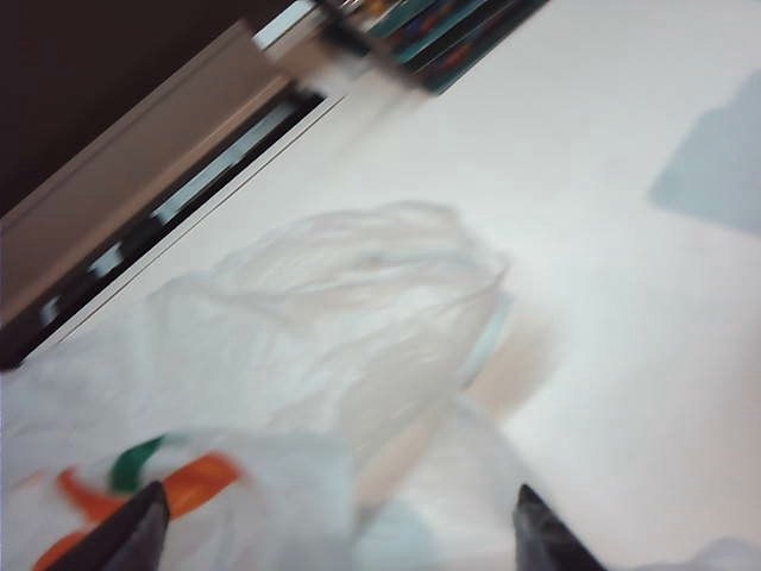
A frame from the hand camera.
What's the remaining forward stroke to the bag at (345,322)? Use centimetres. ~18.3 centimetres.
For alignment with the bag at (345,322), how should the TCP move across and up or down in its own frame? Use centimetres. 1.7 centimetres left; 8.1 centimetres down.
